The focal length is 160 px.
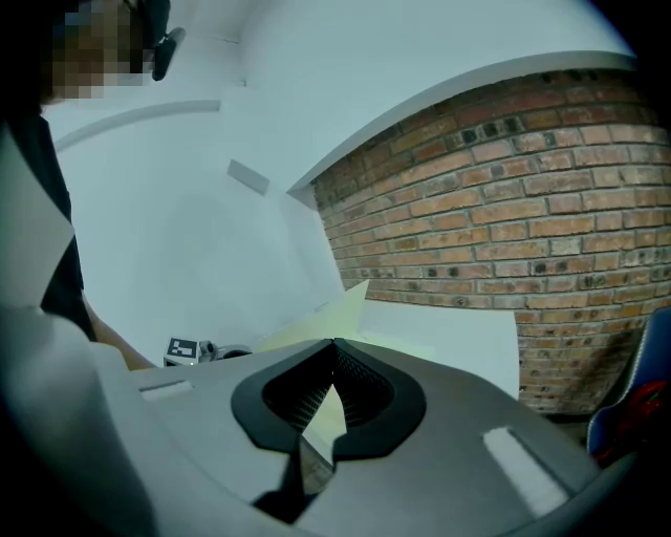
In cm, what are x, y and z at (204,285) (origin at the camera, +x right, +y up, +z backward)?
(-62.9, -10.3, -62.4)

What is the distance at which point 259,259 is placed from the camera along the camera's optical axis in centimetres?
76.6

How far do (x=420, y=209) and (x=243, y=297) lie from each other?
870 millimetres

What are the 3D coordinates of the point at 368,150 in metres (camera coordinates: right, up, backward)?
(0.123, 0.438, -0.525)

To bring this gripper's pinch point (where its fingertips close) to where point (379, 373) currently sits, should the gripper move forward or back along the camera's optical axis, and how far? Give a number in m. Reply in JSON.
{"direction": "back", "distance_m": 0.039}

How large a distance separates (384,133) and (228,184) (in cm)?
76.5

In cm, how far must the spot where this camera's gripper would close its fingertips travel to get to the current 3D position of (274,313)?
79.7

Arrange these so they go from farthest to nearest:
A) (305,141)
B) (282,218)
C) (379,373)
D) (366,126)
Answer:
(282,218)
(305,141)
(366,126)
(379,373)

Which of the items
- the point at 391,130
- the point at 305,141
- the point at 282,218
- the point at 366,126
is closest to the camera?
the point at 366,126

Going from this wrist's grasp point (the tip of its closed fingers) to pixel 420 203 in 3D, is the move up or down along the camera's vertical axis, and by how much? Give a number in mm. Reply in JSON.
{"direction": "up", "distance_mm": 259}

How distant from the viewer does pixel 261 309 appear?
2.514ft

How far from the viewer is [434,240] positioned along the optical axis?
0.49 m

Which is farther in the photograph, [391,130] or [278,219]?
[278,219]

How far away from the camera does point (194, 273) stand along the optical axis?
59.9 cm

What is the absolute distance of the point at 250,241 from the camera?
74.1 cm

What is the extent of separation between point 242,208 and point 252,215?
63 millimetres

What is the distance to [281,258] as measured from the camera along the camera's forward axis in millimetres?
826

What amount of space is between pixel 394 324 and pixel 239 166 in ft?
3.23

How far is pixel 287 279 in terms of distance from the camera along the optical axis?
84.3cm

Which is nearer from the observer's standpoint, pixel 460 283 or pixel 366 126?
pixel 366 126

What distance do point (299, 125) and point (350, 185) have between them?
331 mm

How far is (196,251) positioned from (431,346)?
1.03 metres

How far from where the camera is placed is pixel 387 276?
0.69 meters

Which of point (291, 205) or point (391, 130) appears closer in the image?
point (391, 130)

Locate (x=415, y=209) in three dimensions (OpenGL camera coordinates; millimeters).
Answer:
(277, 192, -501)

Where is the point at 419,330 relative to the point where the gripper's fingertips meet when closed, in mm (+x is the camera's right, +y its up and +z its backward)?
(298, -180, -383)

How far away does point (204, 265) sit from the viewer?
2.058 ft
